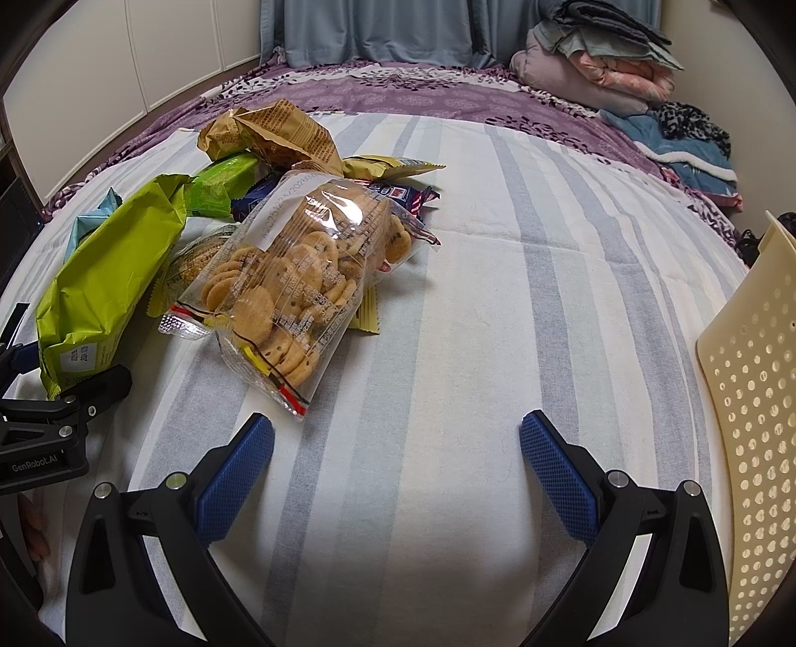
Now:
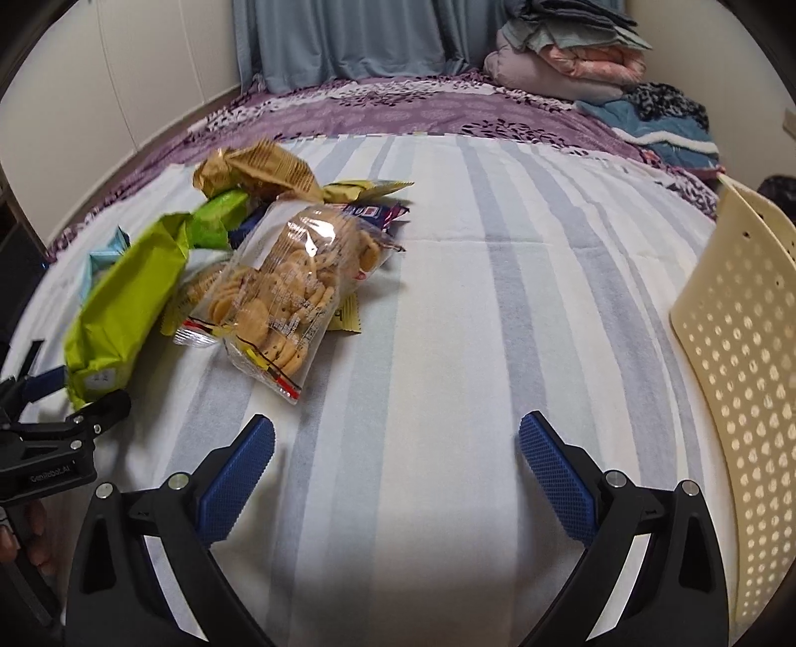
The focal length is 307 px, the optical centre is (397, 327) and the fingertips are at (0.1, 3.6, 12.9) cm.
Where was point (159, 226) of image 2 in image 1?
[155, 185]
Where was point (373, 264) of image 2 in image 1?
[402, 256]
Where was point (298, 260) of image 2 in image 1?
[316, 244]
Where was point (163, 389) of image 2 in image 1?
[152, 374]
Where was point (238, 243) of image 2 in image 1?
[243, 215]
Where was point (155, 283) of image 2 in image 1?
[147, 246]
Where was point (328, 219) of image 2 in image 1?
[355, 197]
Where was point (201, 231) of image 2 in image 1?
[202, 196]
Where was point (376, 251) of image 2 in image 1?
[407, 241]
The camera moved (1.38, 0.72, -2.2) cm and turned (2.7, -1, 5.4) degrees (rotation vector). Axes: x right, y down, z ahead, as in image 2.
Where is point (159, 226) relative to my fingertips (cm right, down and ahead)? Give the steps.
Same point in image 1: (155, 185)
Lens distortion: too large to triangulate
Depth by eye ~ 13.9 cm
Right of the camera ~ -14.7 cm
Down from the camera ~ -6.3 cm
From the fingertips = (right, down, depth) - fingertips = (-14.7, -6.3, 13.9) - (0.1, 3.6, 12.9) = (-14.8, -9.9, 1.0) cm
Between the fingers? no
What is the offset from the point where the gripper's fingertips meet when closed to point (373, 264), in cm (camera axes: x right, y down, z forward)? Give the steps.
Same point in image 1: (402, 256)
Lens distortion: small
Without the rotation = (402, 256) rotated by (-2.7, 1, -5.4) degrees = (401, 271)
Shift in x = 401 - 373 = 28 px
Pixels from centre = 401 - 397 = 4 px
Depth = (focal length * move right - pixels from centre * move ahead) / shift = (307 * 1.38 - 4 * (-2.2)) / 28 = (423.66 - (-8.8)) / 28 = 432.46 / 28 = 15.4 cm
Right of the camera = (x - centre x) * depth / focal length = (373 - 397) * 15.4 / 307 = -1.2 cm
Down from the camera = (y - centre y) * depth / focal length = (264 - 327) * 15.4 / 307 = -3.2 cm
From the fingertips = (right, down, depth) - fingertips = (-1.2, -3.2, 15.4) - (0.1, 3.6, 12.9) = (-1.3, -6.8, 2.5) cm
Between the fingers? no
